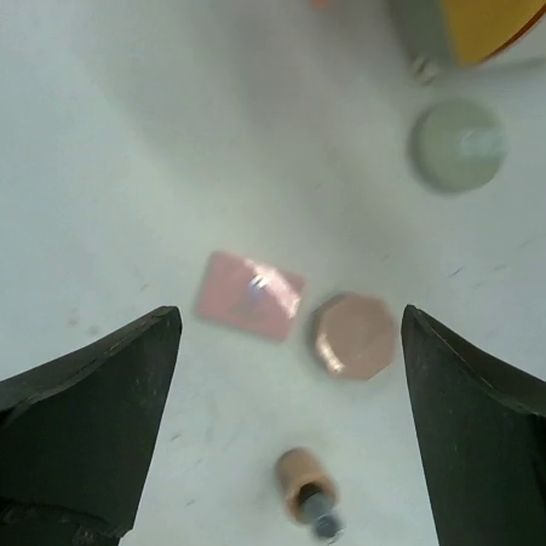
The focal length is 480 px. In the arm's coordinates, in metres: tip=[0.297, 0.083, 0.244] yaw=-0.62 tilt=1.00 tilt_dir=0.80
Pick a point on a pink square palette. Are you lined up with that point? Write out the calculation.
Pink square palette: pixel (249, 296)
Spot straight below the gripper: (236, 316)
Error right in the picture: about 0.010 m
Error up in the picture: about 0.016 m
Picture right, in the arm's axes = (cos(yaw), sin(yaw)) = (cos(-0.62), sin(-0.62)) = (0.814, -0.581)
Picture up, in the arm's axes = (-sin(yaw), cos(yaw)) = (0.581, 0.814)
Move = error right * picture right + error up * picture up = 0.010 * (0.814, -0.581) + 0.016 * (0.581, 0.814) = (0.017, 0.007) m
Target = tip + move = (0.297, 0.083) + (0.017, 0.007) = (0.314, 0.090) m
Distance to move = sqrt(0.017^2 + 0.007^2) = 0.018 m
Lined up (within 0.02 m)? 0.018 < 0.02, so yes
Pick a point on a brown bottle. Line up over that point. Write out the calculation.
Brown bottle: pixel (310, 486)
Spot straight below the gripper: (236, 316)
Error right in the picture: about 0.050 m
Error up in the picture: about -0.117 m
Picture right, in the arm's axes = (cos(yaw), sin(yaw)) = (cos(-0.62), sin(-0.62)) = (0.814, -0.581)
Picture up, in the arm's axes = (-sin(yaw), cos(yaw)) = (0.581, 0.814)
Move = error right * picture right + error up * picture up = 0.050 * (0.814, -0.581) + (-0.117) * (0.581, 0.814) = (-0.027, -0.124) m
Target = tip + move = (0.297, 0.083) + (-0.027, -0.124) = (0.270, -0.041) m
Distance to move = sqrt((-0.027)^2 + (-0.124)^2) = 0.127 m
Already lined up (within 0.02 m)? 0.127 >= 0.02, so no
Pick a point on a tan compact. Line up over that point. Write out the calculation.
Tan compact: pixel (355, 333)
Spot straight below the gripper: (236, 316)
Error right in the picture: about 0.088 m
Error up in the picture: about -0.012 m
Picture right, in the arm's axes = (cos(yaw), sin(yaw)) = (cos(-0.62), sin(-0.62)) = (0.814, -0.581)
Picture up, in the arm's axes = (-sin(yaw), cos(yaw)) = (0.581, 0.814)
Move = error right * picture right + error up * picture up = 0.088 * (0.814, -0.581) + (-0.012) * (0.581, 0.814) = (0.065, -0.061) m
Target = tip + move = (0.297, 0.083) + (0.065, -0.061) = (0.362, 0.022) m
Distance to move = sqrt(0.065^2 + (-0.061)^2) = 0.089 m
Already lined up (within 0.02 m)? 0.089 >= 0.02, so no
